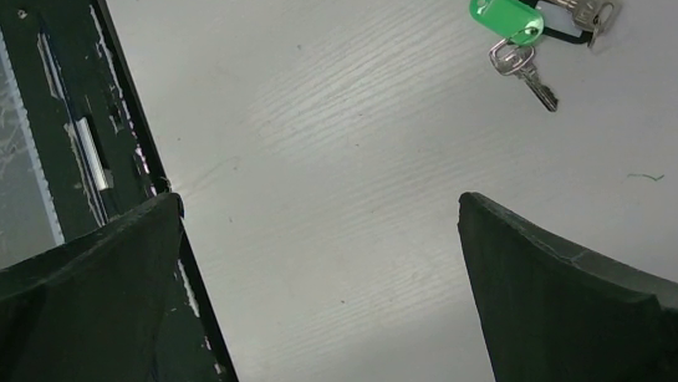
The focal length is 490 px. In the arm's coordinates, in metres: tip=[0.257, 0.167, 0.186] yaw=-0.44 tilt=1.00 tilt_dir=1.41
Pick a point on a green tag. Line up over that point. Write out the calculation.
Green tag: at (498, 11)
Spot straight below the gripper: (427, 187)
Offset right in the image ≈ 0.046 m
Offset up in the image ≈ 0.108 m
Image right, in the arm's axes = (cos(yaw), sin(yaw)) = (cos(-0.44), sin(-0.44)) = (0.905, -0.426)
Image up, in the arm's axes = (-sin(yaw), cos(yaw)) = (0.426, 0.905)
Move = offset right × image right + offset up × image up = 0.046 × (0.905, -0.426) + 0.108 × (0.426, 0.905) = (0.088, 0.078) m
Goal = tip + move = (0.257, 0.167) + (0.088, 0.078) = (0.345, 0.245) m
Length of the move = √(0.088² + 0.078²) = 0.118 m
Lined up before the move (within 0.02 m)? 0.118 ≥ 0.02, so no
